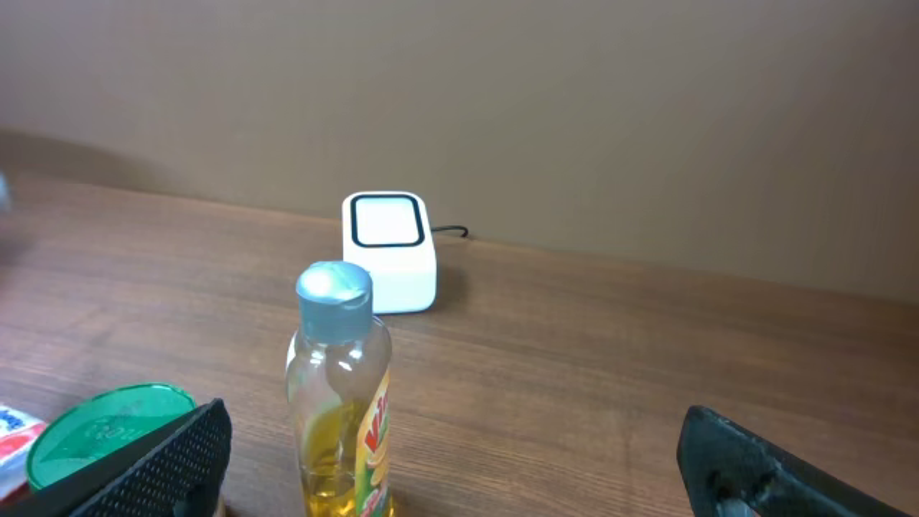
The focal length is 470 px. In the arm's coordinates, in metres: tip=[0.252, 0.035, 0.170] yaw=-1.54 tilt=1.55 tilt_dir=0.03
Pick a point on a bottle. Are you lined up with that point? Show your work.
Bottle: at (339, 365)
Going straight down, the gripper lands: below the image
Offset right in the image ≈ -0.045 m
Offset up in the image ≈ 0.086 m
Image right, in the arm's axes = (cos(yaw), sin(yaw)) = (cos(-1.54), sin(-1.54)) = (0.031, -1.000)
Image up, in the arm's axes = (-sin(yaw), cos(yaw)) = (1.000, 0.031)
Move = offset right × image right + offset up × image up = -0.045 × (0.031, -1.000) + 0.086 × (1.000, 0.031) = (0.085, 0.048) m
Goal = tip + move = (0.252, 0.035) + (0.085, 0.048) = (0.337, 0.083) m
Distance to move = √(0.085² + 0.048²) = 0.098 m
Lined up (within 0.02 m)? 0.098 ≥ 0.02, so no
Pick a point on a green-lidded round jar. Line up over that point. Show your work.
Green-lidded round jar: at (132, 410)
Going straight down, the gripper lands: below the image
Offset right in the image ≈ -0.150 m
Offset up in the image ≈ 0.097 m
Image right, in the arm's axes = (cos(yaw), sin(yaw)) = (cos(-1.54), sin(-1.54)) = (0.031, -1.000)
Image up, in the arm's axes = (-sin(yaw), cos(yaw)) = (1.000, 0.031)
Move = offset right × image right + offset up × image up = -0.150 × (0.031, -1.000) + 0.097 × (1.000, 0.031) = (0.092, 0.153) m
Goal = tip + move = (0.252, 0.035) + (0.092, 0.153) = (0.344, 0.188) m
Distance to move = √(0.092² + 0.153²) = 0.179 m
Already lined up (within 0.02 m)? 0.179 ≥ 0.02, so no
